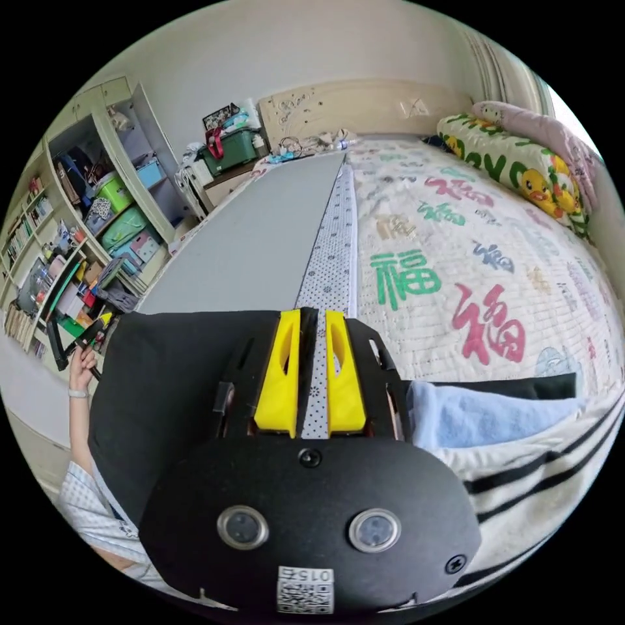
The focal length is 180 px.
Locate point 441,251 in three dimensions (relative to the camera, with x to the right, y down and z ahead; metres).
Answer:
(0.226, -0.116, 0.270)

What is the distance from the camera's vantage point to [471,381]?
158 mm

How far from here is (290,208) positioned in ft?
1.580

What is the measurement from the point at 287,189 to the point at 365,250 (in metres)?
0.514

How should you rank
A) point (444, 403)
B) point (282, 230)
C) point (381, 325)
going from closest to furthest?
1. point (444, 403)
2. point (381, 325)
3. point (282, 230)

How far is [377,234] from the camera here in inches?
13.13

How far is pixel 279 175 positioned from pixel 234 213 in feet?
1.454

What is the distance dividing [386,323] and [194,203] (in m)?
2.346

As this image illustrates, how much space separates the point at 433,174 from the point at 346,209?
0.469 meters

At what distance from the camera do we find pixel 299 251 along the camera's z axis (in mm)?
341

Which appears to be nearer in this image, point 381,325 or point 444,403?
point 444,403

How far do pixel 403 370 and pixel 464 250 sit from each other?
25.9 centimetres

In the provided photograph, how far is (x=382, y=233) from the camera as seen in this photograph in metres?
0.331

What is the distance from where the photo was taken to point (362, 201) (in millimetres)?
422

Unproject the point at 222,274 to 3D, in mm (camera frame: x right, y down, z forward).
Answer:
(-201, -93, 369)

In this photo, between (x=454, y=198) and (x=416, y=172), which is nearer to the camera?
(x=454, y=198)

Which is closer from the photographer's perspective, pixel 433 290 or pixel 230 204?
pixel 433 290

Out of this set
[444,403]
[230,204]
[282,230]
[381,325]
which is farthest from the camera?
[230,204]

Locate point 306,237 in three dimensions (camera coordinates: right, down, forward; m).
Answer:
(-0.015, -0.165, 0.364)

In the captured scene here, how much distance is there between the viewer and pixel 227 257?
405 millimetres

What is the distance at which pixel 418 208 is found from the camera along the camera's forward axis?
1.171 ft

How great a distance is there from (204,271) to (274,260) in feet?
0.679

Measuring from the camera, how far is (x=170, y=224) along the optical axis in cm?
186.3
